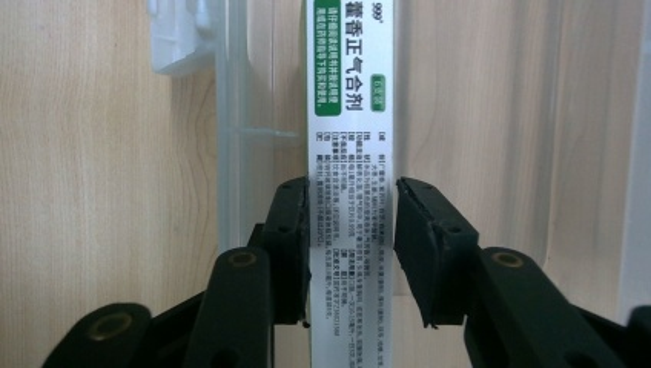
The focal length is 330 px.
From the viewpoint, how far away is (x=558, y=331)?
5.0 centimetres

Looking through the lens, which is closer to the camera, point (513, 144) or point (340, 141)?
point (340, 141)

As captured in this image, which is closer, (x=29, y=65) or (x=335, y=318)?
(x=335, y=318)

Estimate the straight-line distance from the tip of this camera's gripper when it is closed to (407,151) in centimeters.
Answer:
10.4

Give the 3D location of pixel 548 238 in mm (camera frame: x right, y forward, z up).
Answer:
(145, 214, -36)

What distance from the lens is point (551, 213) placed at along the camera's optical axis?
0.213 meters

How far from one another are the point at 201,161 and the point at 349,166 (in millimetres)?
130

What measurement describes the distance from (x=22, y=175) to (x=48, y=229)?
0.110ft

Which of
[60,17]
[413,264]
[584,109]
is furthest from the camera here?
[584,109]

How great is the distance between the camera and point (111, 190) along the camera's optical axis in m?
0.193

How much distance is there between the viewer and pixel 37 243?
19.2 centimetres

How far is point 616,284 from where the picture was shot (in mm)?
220

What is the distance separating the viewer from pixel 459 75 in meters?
0.202

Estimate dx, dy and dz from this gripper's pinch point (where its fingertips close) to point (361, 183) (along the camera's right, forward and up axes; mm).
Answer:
(1, -19, 7)

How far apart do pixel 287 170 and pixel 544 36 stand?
0.178 meters

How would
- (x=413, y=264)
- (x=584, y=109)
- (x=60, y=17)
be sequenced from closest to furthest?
(x=413, y=264), (x=60, y=17), (x=584, y=109)

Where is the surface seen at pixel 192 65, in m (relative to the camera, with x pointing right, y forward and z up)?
(-0.050, 0.126, 0.045)

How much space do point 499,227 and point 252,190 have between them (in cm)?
15.7

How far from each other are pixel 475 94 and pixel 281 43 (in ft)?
0.396

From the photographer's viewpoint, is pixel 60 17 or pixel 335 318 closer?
pixel 335 318

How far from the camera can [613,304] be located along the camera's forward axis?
22.1 centimetres

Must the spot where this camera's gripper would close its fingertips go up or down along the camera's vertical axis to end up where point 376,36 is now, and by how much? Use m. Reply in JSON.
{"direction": "up", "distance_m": 0.045}

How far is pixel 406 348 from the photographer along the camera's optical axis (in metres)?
0.213

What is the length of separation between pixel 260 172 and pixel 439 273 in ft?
0.470

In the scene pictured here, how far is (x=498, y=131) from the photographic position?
0.678 ft

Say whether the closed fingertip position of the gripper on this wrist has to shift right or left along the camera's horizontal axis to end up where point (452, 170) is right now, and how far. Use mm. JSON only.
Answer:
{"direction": "right", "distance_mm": 70}

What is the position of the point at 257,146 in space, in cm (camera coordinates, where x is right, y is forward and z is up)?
(-4.0, 19.7, 2.2)
